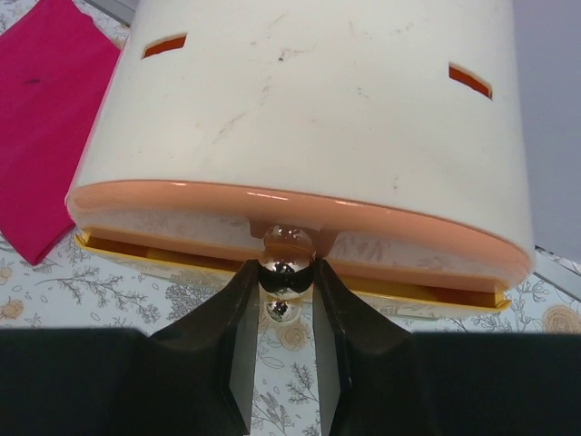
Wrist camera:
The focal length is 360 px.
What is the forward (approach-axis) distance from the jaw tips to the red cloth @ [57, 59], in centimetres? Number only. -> 31.2
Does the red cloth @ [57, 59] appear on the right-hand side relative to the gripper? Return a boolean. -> false
